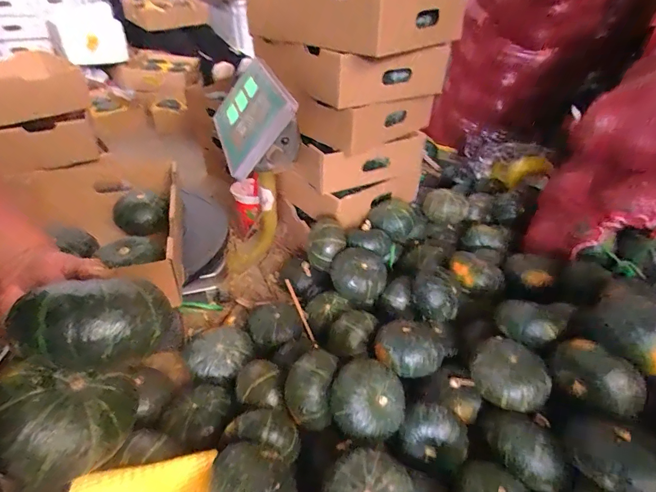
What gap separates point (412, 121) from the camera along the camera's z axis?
789mm

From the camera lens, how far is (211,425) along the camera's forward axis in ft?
1.617

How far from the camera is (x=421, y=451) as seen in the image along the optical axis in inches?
18.67

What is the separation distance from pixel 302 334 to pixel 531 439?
0.367 metres

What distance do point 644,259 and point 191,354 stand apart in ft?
2.404

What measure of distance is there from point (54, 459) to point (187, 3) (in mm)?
2304

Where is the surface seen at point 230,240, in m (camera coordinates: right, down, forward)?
(-0.212, -0.011, 0.838)

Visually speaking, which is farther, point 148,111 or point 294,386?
point 148,111

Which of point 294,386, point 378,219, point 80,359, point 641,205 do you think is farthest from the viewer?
point 378,219

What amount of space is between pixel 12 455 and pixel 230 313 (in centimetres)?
47.5

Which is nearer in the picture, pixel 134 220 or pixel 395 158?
pixel 134 220

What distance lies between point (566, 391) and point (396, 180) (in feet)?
1.765

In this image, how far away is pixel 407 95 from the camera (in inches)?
29.06

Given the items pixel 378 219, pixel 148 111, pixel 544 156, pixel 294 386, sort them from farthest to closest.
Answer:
pixel 148 111
pixel 544 156
pixel 378 219
pixel 294 386

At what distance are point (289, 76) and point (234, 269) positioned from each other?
1.363 ft

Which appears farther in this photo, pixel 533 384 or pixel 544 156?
pixel 544 156

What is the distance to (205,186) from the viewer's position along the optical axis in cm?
120.0

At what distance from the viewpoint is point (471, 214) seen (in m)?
0.926

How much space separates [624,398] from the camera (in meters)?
0.434

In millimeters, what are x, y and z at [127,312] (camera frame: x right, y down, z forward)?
(-134, 44, 258)

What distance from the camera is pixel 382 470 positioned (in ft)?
1.314

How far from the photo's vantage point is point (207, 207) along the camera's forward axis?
2.763ft

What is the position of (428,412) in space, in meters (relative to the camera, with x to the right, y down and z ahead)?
(0.127, 0.210, 0.486)
